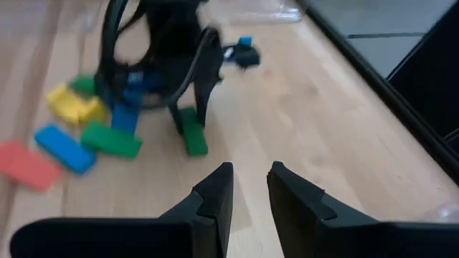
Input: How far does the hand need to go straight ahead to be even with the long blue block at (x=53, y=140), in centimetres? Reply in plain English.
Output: Only counting the approach direction, the long blue block at (x=53, y=140) is forward of the fingertip plane by 14.9 cm.
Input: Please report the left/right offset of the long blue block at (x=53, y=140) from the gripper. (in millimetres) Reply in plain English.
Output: Seen from the wrist camera, the long blue block at (x=53, y=140) is offset from the fingertips by 216 mm to the left.
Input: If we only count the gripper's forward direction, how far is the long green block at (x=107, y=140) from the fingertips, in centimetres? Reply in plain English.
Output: For the fingertips to be even with the long green block at (x=107, y=140), the arm must advance 15.7 cm.
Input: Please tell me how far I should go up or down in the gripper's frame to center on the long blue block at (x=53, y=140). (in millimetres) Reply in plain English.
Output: In the gripper frame, the vertical correction needed to align with the long blue block at (x=53, y=140) is 49 mm down.
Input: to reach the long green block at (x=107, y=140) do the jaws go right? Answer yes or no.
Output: No
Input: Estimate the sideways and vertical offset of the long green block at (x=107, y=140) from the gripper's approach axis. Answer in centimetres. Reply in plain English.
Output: The alignment correction needed for the long green block at (x=107, y=140) in the gripper frame is 15.7 cm to the left and 5.2 cm down.
